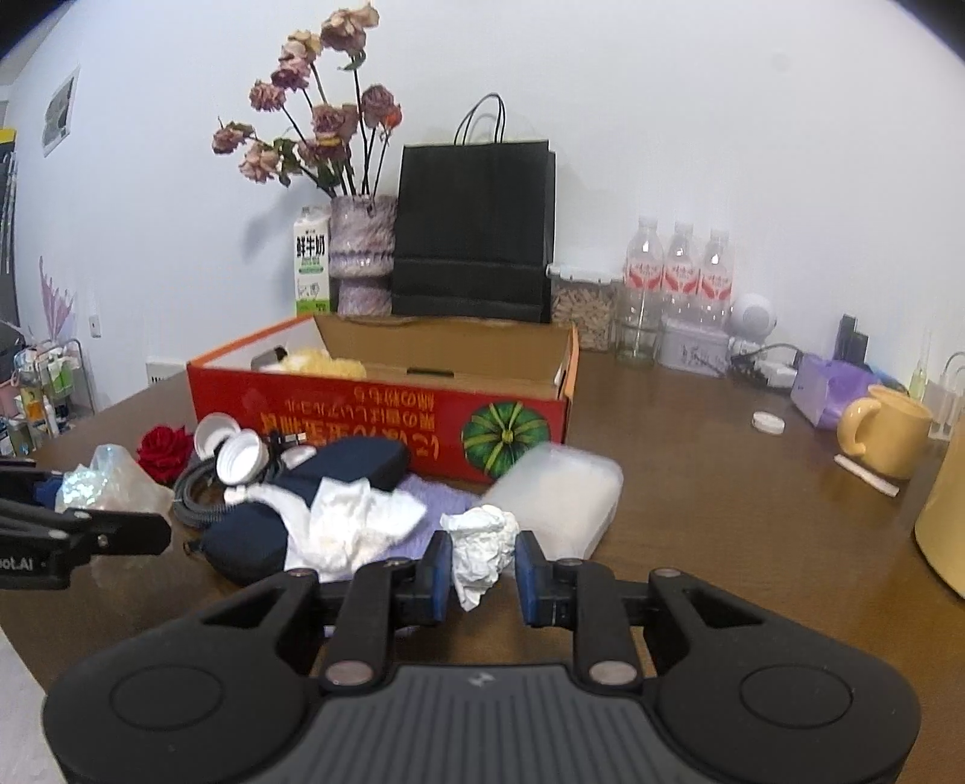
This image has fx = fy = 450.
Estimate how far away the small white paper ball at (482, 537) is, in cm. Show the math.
Actual size ≈ 2.8 cm
Opposite edges: (475, 506), (493, 584)
Size in the image = √((493 - 475)² + (584 - 506)²) = 80 px
Depth = focal length · actual size / size in the image = 450 · 2.8 / 80 = 15.8 cm
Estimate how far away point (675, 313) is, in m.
0.64
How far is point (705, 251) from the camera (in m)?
0.64
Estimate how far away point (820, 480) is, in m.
0.33
